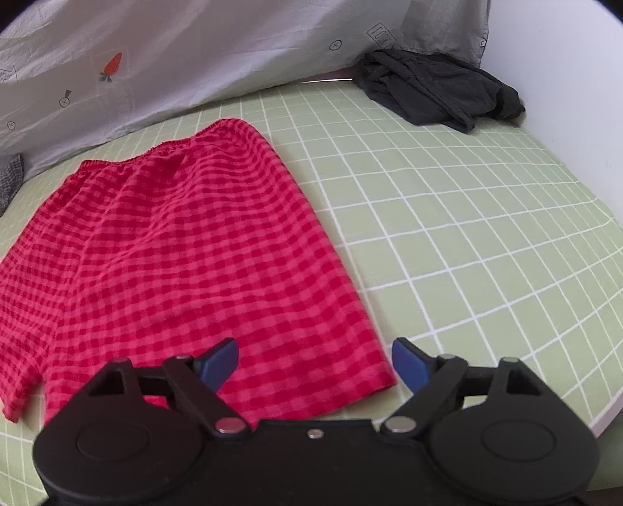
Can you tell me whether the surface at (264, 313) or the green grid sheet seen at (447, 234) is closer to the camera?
surface at (264, 313)
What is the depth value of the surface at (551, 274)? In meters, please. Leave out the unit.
0.212
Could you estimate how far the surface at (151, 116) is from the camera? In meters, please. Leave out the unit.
0.427
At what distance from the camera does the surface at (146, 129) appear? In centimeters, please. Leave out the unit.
43.3
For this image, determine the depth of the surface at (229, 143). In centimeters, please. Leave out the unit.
32.3
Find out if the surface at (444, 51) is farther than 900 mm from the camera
No
